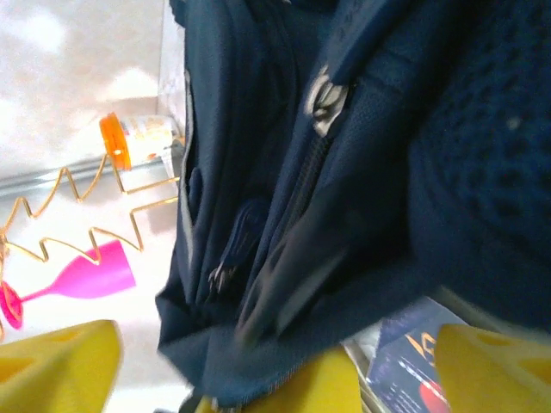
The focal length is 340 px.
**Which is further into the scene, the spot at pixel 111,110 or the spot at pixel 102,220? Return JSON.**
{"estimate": "spot at pixel 102,220"}

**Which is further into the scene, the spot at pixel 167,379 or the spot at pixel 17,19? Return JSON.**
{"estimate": "spot at pixel 167,379"}

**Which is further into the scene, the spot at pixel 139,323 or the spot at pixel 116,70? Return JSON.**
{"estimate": "spot at pixel 139,323"}

